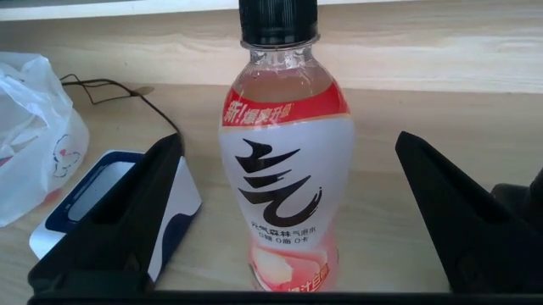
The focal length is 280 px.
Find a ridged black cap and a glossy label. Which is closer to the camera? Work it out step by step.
Ridged black cap: pixel (278, 19), depth ≈ 9.8 cm
Glossy label: pixel (284, 195), depth ≈ 12.2 cm
Depths: 9.8 < 12.2
Answer: ridged black cap
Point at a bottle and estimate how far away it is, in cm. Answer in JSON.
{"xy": [284, 110], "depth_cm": 10.8}
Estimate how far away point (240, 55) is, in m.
0.41
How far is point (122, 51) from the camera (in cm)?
47.0
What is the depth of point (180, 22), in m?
0.41
